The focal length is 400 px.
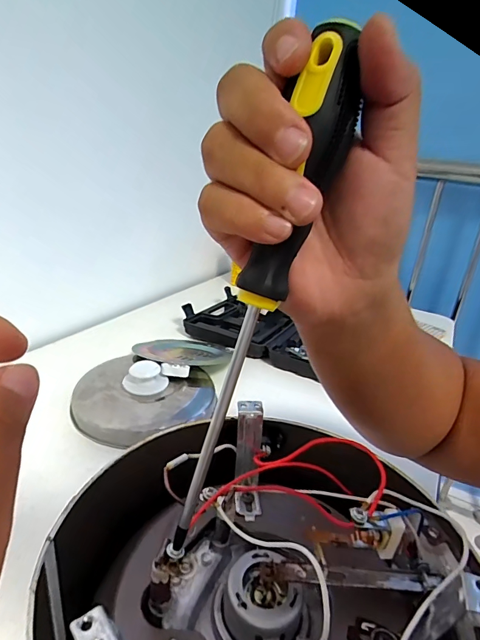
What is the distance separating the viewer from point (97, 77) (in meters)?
0.412

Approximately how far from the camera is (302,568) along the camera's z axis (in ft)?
0.662

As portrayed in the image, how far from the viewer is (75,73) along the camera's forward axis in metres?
0.420

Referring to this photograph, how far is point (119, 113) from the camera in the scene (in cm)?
45.4

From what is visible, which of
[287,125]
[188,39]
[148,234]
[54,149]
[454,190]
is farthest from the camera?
[454,190]

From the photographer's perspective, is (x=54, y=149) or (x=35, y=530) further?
(x=54, y=149)

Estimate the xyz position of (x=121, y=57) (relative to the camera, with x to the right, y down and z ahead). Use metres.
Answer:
(-0.111, -0.244, 0.368)

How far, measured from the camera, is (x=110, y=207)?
63.7 centimetres

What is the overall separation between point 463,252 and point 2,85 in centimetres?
108.9

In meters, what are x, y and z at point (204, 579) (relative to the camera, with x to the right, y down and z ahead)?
(-0.019, 0.142, 0.217)

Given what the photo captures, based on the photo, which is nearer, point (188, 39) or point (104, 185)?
point (188, 39)

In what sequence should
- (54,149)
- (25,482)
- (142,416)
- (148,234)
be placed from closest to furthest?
1. (25,482)
2. (142,416)
3. (54,149)
4. (148,234)

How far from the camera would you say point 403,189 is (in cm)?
15.0

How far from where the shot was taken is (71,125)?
19.58 inches

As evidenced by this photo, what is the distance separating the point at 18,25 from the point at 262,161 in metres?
0.417

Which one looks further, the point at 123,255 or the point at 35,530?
the point at 123,255

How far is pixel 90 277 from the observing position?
2.555 ft

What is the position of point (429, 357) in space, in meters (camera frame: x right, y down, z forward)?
(0.131, 0.026, 0.274)

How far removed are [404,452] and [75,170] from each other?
1.809 ft

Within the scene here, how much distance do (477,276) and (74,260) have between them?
3.381 ft

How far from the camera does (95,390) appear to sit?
19.74 inches

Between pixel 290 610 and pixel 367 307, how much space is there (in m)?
0.152

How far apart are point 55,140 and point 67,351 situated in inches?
12.86
